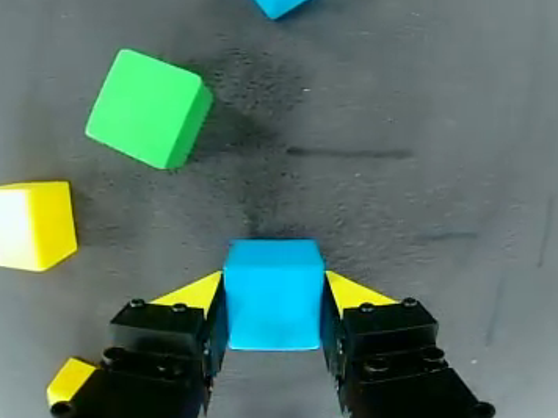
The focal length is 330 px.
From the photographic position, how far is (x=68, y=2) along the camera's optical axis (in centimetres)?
10.3

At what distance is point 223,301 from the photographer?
97mm

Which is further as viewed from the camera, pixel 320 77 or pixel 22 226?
pixel 320 77

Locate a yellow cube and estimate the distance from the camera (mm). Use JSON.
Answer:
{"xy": [28, 226], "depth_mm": 92}

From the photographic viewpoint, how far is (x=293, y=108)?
121mm

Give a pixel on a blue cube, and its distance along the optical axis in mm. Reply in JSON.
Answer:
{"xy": [271, 288], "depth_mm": 94}

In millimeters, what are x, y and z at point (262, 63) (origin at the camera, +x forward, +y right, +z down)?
(117, -6, -55)

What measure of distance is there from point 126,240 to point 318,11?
0.122 metres

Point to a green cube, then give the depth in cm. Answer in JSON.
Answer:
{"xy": [149, 108], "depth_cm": 8.9}

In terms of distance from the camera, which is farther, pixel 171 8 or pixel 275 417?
pixel 275 417

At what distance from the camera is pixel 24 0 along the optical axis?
0.327ft

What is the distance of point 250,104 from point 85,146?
7.0cm

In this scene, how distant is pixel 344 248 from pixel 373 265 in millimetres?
16

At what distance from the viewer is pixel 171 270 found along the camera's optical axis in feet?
0.425

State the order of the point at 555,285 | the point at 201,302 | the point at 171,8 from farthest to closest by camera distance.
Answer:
the point at 555,285 → the point at 171,8 → the point at 201,302

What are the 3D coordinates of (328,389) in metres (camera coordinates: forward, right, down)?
(0.147, 0.024, 0.092)

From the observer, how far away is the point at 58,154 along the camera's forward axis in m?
0.117

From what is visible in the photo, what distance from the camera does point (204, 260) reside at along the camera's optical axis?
0.130 metres

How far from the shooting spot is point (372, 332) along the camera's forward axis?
69 millimetres

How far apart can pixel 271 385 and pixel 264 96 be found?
0.131 meters
